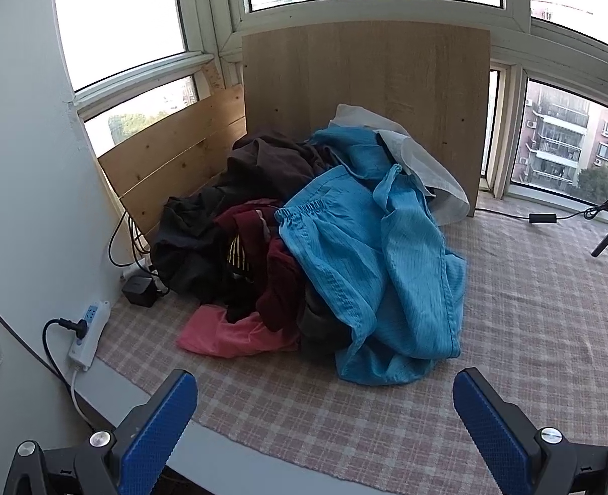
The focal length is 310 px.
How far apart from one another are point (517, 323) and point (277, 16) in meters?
0.80

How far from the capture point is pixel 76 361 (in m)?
0.42

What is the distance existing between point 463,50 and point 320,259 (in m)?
0.50

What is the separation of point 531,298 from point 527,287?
23 mm

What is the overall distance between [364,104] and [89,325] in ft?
2.29

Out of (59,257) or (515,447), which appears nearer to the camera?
(515,447)

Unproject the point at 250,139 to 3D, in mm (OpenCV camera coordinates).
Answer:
(-105, -209, 564)

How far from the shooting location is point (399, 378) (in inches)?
13.69

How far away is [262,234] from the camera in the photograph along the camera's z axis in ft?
1.34

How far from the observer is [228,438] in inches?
12.89

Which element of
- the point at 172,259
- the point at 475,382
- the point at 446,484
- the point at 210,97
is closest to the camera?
the point at 475,382

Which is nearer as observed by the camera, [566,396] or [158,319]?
[566,396]

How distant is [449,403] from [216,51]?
0.92m

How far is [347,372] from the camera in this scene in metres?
0.37

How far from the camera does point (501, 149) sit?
0.57 metres

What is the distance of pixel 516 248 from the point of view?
0.50 meters

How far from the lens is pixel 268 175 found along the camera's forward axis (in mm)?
445

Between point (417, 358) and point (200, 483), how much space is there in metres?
0.32

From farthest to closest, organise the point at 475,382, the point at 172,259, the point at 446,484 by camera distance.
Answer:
1. the point at 172,259
2. the point at 446,484
3. the point at 475,382

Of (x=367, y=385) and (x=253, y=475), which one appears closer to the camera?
(x=253, y=475)

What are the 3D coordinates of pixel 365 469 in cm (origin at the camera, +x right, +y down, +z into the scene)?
(6.6, 24.6, 27.5)

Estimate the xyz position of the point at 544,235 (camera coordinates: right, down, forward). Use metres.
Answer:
(0.511, -0.040, 0.515)

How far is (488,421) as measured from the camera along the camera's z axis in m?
0.07
